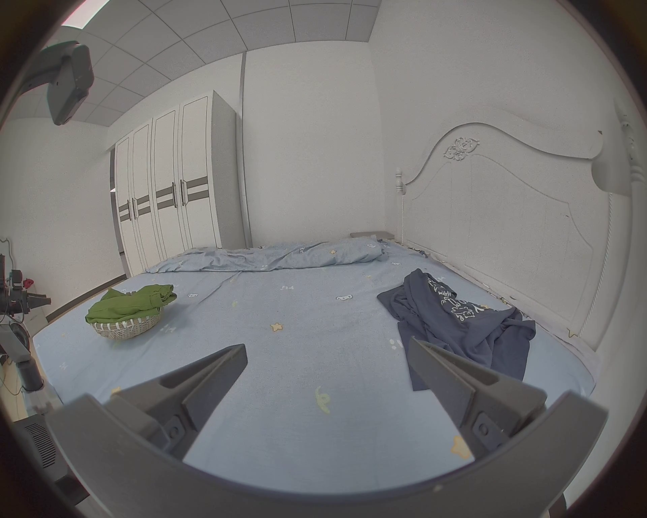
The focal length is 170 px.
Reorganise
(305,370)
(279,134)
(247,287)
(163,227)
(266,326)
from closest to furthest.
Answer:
(305,370), (266,326), (247,287), (163,227), (279,134)

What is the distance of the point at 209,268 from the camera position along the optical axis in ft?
2.987

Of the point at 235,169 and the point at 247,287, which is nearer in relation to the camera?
the point at 247,287

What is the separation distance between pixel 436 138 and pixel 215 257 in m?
1.436

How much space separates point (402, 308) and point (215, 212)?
5.128 feet

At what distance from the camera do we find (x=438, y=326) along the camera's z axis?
1.074 ft

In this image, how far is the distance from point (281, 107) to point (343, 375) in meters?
2.297

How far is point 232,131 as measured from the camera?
149.3 centimetres

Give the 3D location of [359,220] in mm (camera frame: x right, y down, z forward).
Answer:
(399, -430, 1858)

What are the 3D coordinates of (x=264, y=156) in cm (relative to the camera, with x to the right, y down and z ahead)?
(-63.0, -112.3, 167.7)

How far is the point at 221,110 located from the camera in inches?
48.20

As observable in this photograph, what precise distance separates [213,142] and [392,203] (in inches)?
68.54

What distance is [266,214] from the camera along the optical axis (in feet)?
6.094

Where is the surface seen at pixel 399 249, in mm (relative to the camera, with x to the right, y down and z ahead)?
(486, -64, 1047)

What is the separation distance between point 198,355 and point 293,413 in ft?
0.853

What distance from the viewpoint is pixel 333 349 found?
34.7 cm

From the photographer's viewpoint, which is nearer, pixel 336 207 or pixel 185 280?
pixel 185 280

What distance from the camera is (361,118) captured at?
1.551m

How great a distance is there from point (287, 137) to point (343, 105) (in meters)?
0.715

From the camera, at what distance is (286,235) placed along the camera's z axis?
6.290 ft

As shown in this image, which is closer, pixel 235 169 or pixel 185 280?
pixel 185 280

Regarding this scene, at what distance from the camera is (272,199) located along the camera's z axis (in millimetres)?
1810

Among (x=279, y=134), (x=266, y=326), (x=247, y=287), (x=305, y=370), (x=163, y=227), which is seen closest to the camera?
(x=305, y=370)
